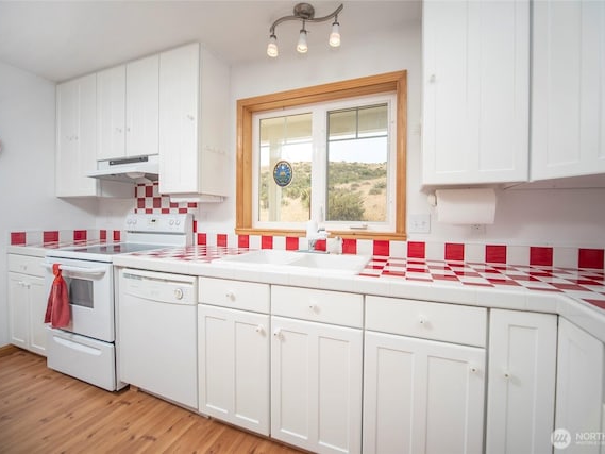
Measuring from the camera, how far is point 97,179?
2.21 meters

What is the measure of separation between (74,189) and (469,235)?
3.20m

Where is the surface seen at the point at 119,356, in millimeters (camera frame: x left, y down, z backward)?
(1158, 825, -1605)

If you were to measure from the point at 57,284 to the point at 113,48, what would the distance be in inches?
67.7

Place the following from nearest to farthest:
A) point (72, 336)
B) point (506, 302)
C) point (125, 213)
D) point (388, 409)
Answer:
point (506, 302) → point (388, 409) → point (72, 336) → point (125, 213)

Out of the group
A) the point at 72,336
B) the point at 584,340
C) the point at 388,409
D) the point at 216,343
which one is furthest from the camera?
the point at 72,336

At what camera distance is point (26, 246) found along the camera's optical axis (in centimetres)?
208

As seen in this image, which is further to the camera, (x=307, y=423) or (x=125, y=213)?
(x=125, y=213)

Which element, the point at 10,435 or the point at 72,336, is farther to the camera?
the point at 72,336

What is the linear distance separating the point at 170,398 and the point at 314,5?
2.41 metres

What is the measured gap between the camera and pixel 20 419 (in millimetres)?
1435

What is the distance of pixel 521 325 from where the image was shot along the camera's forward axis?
0.84m

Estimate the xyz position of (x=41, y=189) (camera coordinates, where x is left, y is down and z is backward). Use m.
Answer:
(2.38, -0.34, -2.33)

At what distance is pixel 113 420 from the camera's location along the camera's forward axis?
1.41m

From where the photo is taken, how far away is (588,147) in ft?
2.88

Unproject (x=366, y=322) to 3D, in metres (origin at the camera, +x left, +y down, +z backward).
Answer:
(-0.27, 0.40, -1.02)

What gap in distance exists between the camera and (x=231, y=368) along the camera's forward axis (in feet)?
4.21

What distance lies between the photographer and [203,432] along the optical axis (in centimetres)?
133

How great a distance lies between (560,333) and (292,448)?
1246 millimetres

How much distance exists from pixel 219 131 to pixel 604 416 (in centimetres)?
233

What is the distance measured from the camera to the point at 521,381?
847 millimetres

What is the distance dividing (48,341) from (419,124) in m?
2.98

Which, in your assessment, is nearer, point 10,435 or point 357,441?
point 357,441
